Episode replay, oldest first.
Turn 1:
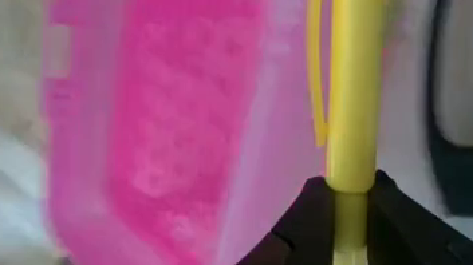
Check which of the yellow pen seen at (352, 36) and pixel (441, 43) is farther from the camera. pixel (441, 43)
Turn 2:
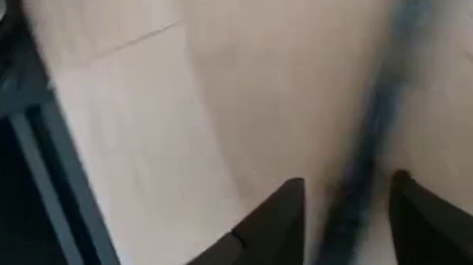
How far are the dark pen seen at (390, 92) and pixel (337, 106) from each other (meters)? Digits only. 0.014
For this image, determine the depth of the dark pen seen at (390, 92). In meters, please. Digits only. 0.102
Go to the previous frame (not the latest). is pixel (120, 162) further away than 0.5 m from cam no
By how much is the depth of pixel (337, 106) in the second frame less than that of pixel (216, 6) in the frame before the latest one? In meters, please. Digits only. 0.073
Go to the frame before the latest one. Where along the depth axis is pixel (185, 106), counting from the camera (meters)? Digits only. 0.207
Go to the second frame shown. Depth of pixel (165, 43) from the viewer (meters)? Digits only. 0.126
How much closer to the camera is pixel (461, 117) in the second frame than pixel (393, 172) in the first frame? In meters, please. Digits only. 0.044
